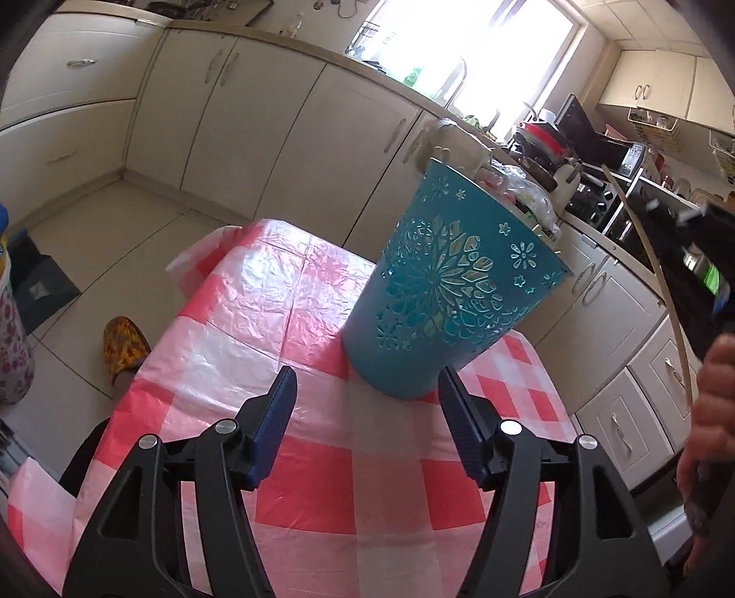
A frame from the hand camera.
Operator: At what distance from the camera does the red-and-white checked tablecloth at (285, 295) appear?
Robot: 9.5 inches.
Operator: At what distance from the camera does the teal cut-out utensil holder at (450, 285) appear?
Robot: 6.2 inches.
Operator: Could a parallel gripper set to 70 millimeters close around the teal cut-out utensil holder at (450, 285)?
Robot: No.
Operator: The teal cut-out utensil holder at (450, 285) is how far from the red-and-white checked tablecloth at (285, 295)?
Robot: 5.7 inches.
